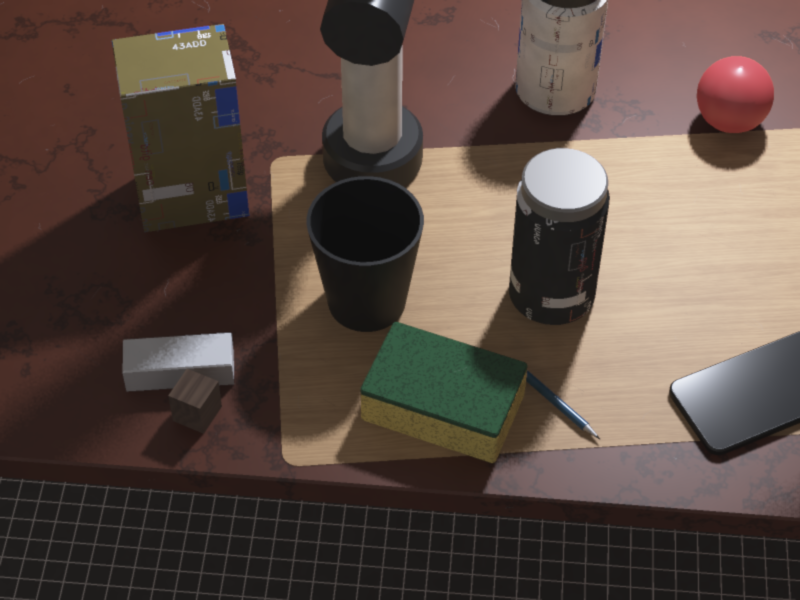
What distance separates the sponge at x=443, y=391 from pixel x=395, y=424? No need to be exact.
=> 5 centimeters
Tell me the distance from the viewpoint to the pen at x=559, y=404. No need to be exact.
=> The depth is 132 centimeters.
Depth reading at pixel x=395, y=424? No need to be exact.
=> 130 centimeters or so.
